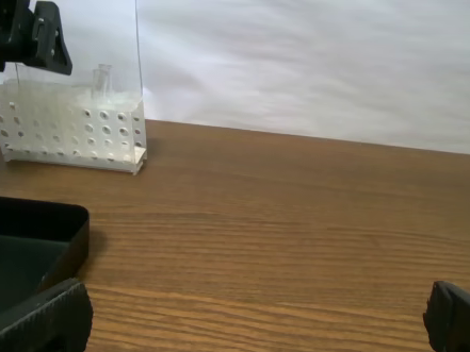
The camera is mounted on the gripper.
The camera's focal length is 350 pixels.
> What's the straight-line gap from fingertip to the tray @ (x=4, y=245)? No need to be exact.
0.34 m
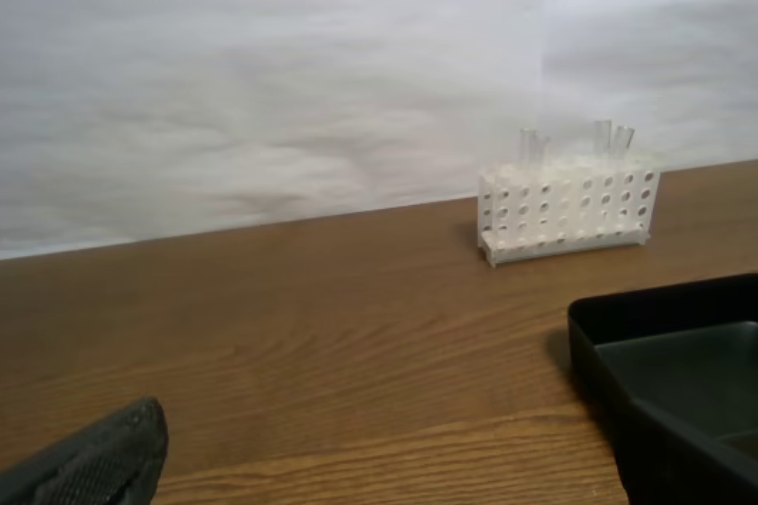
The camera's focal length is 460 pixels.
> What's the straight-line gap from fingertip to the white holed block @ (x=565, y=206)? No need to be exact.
0.44 m
